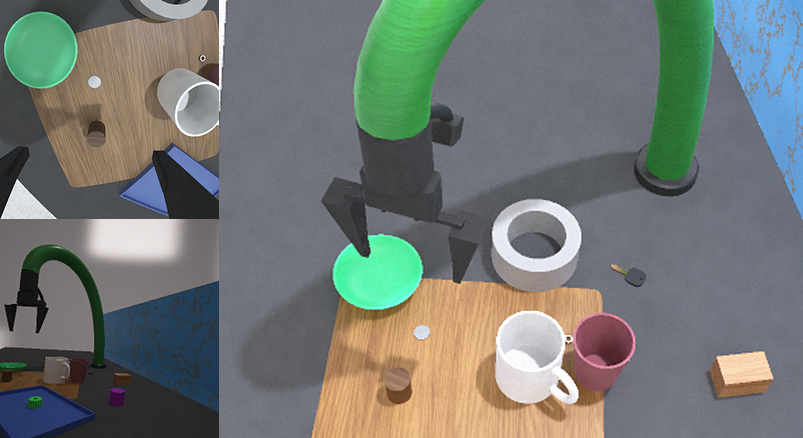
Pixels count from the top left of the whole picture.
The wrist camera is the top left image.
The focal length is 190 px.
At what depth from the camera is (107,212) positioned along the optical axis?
0.416 meters

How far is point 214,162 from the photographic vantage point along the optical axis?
36.6cm

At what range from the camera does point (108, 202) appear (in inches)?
15.67

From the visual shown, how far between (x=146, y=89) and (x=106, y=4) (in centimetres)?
14.6

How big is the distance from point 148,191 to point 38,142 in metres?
0.258

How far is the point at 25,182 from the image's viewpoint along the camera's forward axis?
369mm

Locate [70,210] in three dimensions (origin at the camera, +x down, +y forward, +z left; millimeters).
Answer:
(255, 410, 95)

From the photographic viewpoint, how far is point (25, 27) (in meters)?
0.235

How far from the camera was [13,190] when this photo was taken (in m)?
1.351

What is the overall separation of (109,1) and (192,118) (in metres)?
0.218

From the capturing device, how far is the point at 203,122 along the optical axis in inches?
9.91

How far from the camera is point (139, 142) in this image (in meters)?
0.333

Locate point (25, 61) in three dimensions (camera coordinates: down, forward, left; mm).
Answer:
(-74, 261, 130)

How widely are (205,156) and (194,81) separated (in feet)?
0.734

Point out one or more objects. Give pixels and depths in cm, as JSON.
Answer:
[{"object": "bowl", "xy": [40, 50], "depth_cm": 25.7}, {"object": "coin", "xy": [94, 81], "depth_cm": 28.3}, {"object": "mug", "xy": [194, 104], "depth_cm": 29.4}, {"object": "nut", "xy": [203, 58], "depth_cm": 27.2}, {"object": "cylinder", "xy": [96, 134], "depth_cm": 28.1}, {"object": "tray", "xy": [150, 187], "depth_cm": 37.9}]
